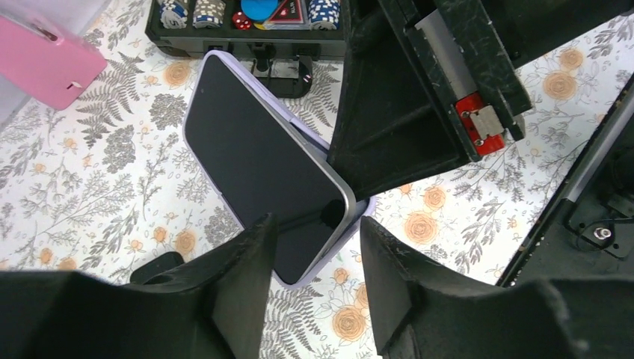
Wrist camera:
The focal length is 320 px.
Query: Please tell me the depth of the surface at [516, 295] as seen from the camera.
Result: Around 3.7 centimetres
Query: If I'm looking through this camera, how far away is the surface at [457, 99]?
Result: Around 10.4 centimetres
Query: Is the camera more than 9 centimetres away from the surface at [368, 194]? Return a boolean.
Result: True
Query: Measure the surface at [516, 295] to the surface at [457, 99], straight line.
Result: Around 8.1 centimetres
